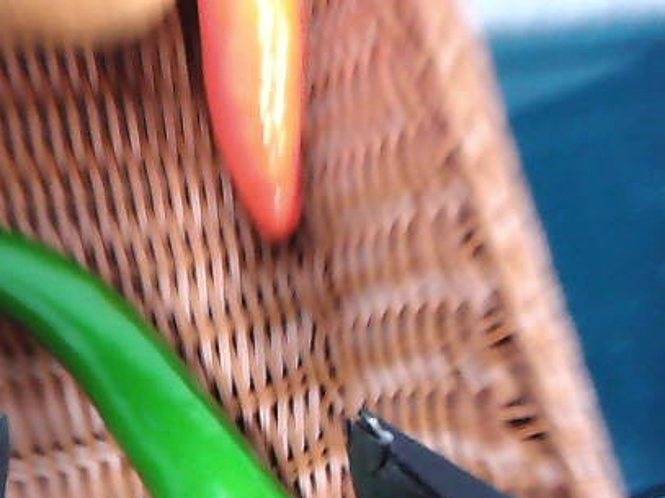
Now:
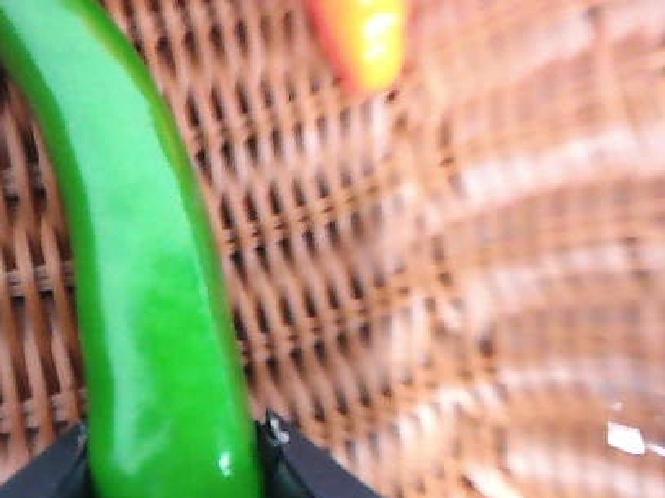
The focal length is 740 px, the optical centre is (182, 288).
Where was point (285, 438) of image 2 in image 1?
on the gripper
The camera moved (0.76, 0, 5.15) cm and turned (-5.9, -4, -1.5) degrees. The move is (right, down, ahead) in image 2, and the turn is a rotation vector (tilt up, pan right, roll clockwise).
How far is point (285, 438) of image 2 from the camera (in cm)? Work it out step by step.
Same point in image 1: it moves with the camera, so can't triangulate
Estimated depth: about 11.8 cm
